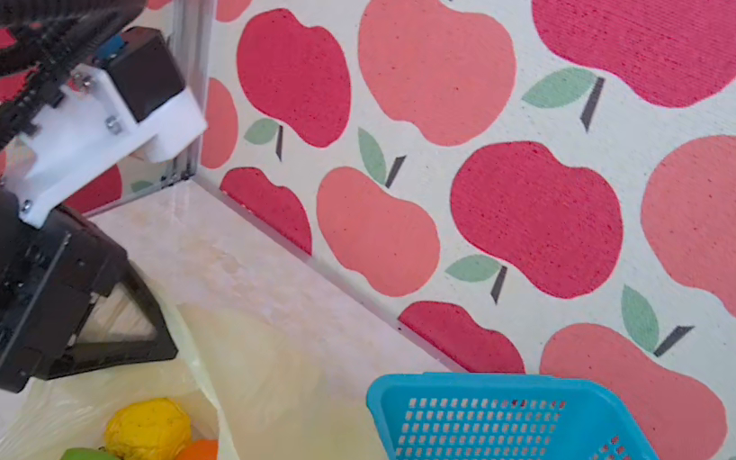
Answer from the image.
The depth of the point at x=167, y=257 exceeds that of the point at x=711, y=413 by 12.3 centimeters.
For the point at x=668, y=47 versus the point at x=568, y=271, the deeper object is the point at x=568, y=271.
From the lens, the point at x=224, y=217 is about 83.4 centimeters away.
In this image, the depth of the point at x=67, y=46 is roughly 23.7 centimeters.
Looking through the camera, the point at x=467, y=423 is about 56.9 centimeters away.
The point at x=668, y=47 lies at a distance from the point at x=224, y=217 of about 54.1 centimeters.
